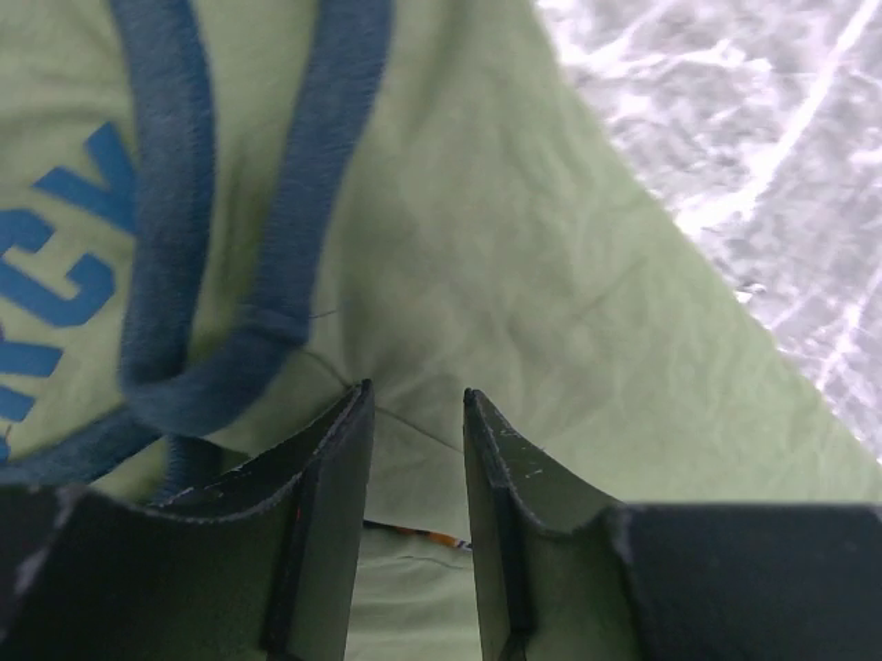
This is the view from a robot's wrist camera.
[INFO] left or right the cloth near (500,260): right
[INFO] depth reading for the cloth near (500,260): 16.2 cm
